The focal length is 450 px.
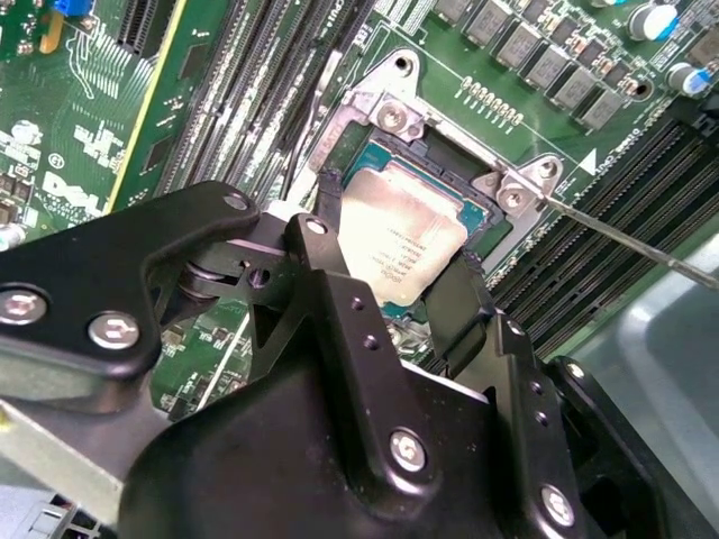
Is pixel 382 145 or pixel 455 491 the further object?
pixel 382 145

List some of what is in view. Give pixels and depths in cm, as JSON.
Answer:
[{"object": "flat square silver-topped cpu", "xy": [404, 240], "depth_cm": 14.3}]

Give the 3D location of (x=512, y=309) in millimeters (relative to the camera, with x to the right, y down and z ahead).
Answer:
(59, 16, 169)

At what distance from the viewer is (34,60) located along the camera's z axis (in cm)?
13.3

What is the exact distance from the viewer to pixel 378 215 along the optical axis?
0.140 metres

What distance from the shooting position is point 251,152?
14.2 cm

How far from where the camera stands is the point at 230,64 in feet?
0.422

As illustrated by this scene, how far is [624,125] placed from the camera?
0.436 ft

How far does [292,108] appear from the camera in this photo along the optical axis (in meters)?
0.135

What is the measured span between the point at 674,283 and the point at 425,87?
0.370ft

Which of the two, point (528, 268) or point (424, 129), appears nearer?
point (424, 129)

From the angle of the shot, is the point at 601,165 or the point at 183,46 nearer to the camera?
the point at 183,46

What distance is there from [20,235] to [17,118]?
46 millimetres

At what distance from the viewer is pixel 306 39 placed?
125 mm

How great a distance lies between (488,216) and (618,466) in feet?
0.272

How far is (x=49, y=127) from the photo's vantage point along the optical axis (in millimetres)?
144

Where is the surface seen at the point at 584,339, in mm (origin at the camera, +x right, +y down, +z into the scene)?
(89, 29, 174)

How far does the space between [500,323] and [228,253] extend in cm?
7.1
